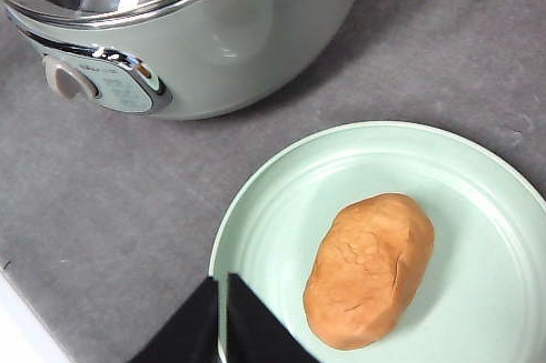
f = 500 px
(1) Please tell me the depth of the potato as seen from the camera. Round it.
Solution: The potato appears at a camera distance of 26 cm.
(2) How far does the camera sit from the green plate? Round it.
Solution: Looking through the camera, the green plate is about 28 cm away.
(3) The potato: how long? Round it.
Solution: In real life, the potato is about 9 cm long.
